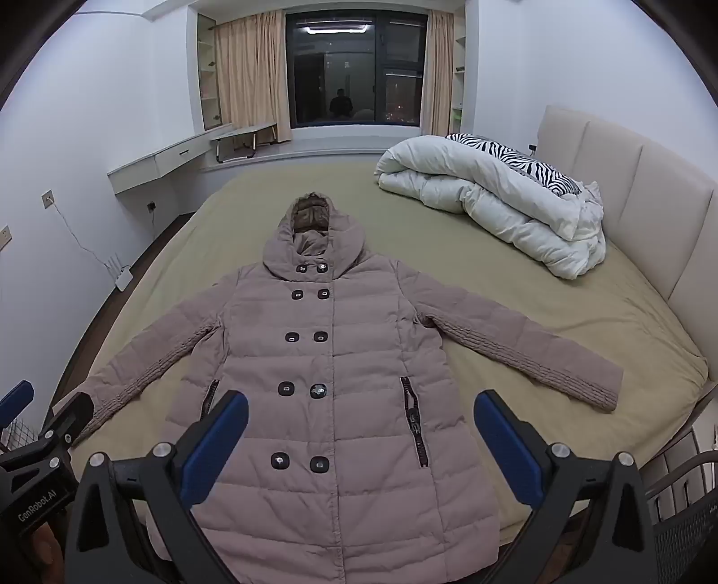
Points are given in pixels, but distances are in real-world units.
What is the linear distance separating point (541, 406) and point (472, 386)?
0.145 m

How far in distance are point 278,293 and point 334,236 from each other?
219 mm

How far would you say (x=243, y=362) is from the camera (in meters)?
0.478

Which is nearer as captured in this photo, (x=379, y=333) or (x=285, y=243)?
(x=379, y=333)

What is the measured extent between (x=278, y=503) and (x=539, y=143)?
2414 millimetres

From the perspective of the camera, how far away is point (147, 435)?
14.41 inches

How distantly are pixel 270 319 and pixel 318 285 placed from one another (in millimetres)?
146

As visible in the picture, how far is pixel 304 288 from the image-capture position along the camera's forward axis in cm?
64.1

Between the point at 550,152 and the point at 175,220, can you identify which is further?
the point at 175,220

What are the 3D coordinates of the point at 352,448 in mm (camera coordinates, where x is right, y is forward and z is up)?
(-11, 362, -198)

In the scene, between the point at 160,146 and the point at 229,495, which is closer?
the point at 229,495

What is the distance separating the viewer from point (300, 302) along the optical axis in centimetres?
60.3

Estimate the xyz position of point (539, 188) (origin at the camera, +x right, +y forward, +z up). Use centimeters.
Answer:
(58.5, 69.1, 39.5)

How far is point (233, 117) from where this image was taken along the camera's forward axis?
2.368m

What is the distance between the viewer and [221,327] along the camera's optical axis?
1.760 feet

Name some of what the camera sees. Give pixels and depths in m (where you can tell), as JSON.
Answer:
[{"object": "beige headboard", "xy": [628, 170]}, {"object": "zebra pillow", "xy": [516, 161], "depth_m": 0.803}]

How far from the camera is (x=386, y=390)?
444 millimetres

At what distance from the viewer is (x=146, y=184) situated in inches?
67.10
